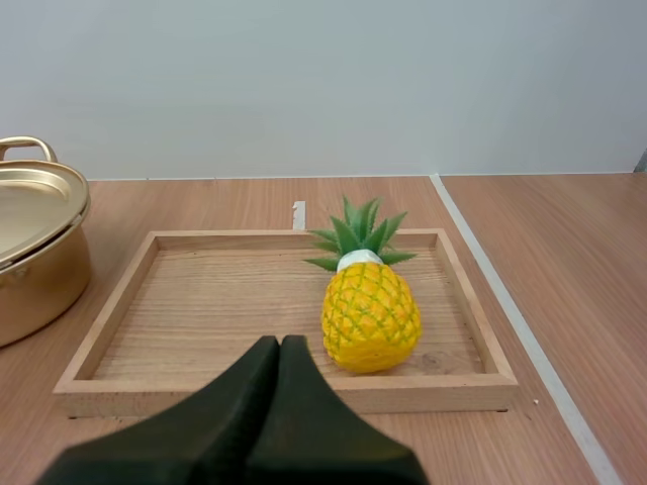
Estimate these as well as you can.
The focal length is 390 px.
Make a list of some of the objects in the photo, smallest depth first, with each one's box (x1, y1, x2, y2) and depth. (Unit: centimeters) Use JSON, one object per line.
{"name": "yellow toy pineapple", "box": [306, 197, 422, 373], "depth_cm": 20.9}
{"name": "gold metal pot", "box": [0, 136, 91, 346], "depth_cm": 25.6}
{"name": "wooden tray", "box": [54, 229, 518, 416], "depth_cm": 29.1}

